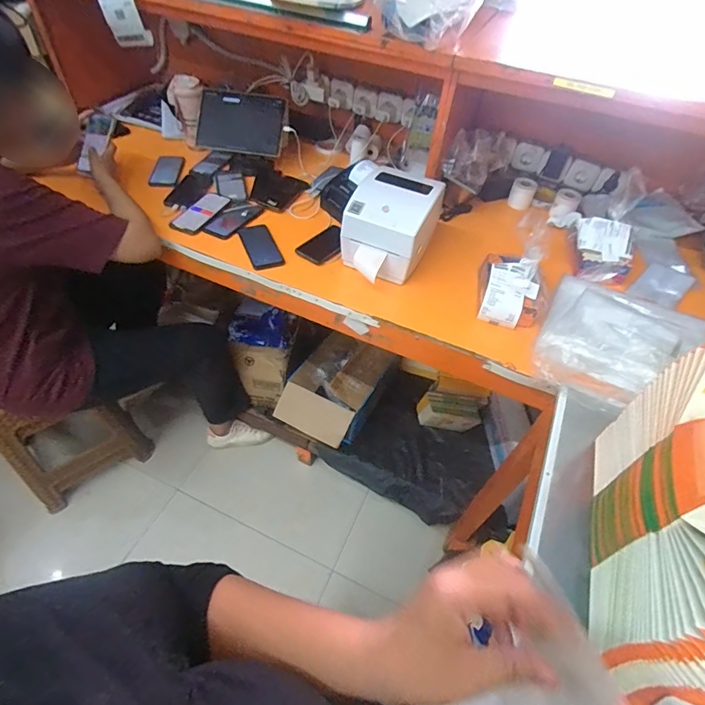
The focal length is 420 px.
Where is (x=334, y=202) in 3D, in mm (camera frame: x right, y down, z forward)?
(-47, -389, 1104)

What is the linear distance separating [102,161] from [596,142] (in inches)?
52.84

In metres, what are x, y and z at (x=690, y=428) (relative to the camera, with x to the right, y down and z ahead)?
(0.366, 0.082, 0.460)

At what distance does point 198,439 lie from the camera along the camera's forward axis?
1.51 meters

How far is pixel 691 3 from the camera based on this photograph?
1.04 meters

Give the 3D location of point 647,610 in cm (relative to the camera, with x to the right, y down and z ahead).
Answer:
(30.3, 26.4, 43.5)

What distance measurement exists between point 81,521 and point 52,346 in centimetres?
72.2

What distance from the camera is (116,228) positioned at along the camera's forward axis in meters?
0.91

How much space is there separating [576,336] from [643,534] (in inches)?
17.52

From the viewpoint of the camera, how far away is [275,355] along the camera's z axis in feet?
4.51

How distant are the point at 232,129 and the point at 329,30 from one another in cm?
43.9

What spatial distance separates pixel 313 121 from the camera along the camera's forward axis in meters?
1.37

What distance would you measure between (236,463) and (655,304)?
1321 mm

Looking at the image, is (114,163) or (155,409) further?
(155,409)

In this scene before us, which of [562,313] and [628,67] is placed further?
[628,67]

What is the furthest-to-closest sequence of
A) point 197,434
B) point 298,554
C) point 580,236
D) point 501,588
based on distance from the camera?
point 197,434
point 298,554
point 580,236
point 501,588

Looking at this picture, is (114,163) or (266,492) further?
(266,492)

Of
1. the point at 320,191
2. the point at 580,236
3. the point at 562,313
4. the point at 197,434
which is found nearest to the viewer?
the point at 562,313

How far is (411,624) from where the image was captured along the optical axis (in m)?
0.28

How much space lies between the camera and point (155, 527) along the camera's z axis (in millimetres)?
1381

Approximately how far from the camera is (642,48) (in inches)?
42.94

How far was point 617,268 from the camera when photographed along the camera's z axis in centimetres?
99.1

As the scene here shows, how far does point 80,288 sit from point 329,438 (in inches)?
30.09
